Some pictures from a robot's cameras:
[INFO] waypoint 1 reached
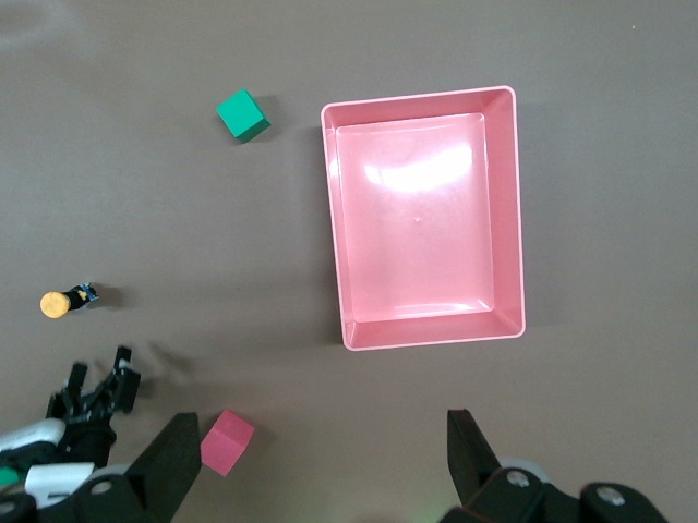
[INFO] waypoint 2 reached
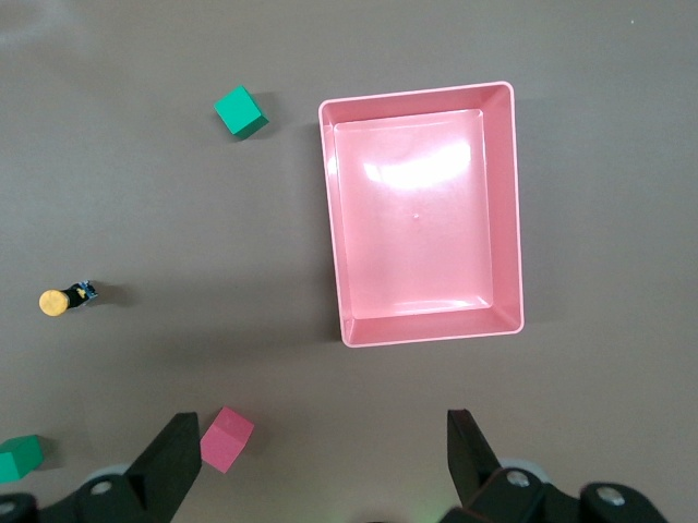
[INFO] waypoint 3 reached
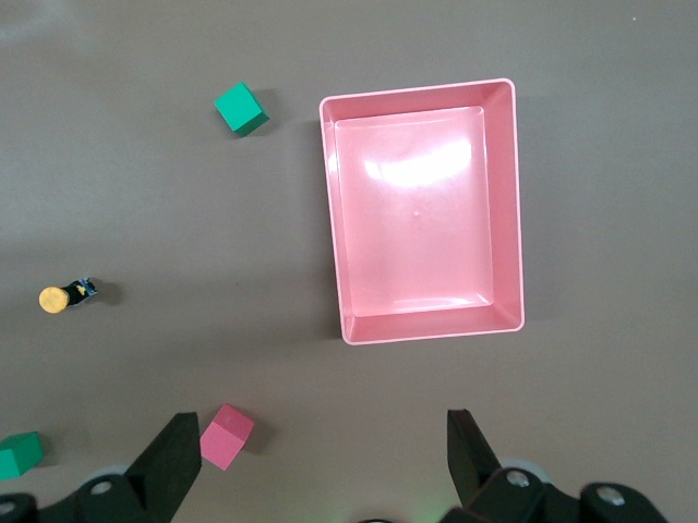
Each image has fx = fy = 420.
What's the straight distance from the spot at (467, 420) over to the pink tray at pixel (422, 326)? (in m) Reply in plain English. 0.472 metres or so.
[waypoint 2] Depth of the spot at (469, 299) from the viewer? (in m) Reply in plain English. Estimated at 0.650 metres.
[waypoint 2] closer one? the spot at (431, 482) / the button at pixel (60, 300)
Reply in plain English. The button at pixel (60, 300) is the nearer one.
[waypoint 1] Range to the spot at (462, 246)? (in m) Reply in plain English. I'd estimate 0.638 metres.
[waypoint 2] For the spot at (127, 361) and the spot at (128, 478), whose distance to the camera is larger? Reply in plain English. That would be the spot at (127, 361).
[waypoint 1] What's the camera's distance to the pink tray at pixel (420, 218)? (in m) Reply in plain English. 0.635 metres, roughly.
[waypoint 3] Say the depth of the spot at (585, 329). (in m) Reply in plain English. Depth: 0.652 metres.
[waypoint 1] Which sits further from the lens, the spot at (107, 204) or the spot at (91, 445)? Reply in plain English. The spot at (107, 204), by depth.
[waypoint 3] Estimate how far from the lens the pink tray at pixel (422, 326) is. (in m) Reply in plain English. The depth is 0.604 metres.
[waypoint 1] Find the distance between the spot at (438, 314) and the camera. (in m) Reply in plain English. I'd say 0.654 metres.
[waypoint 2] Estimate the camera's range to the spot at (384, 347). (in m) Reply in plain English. It's 0.669 metres away.
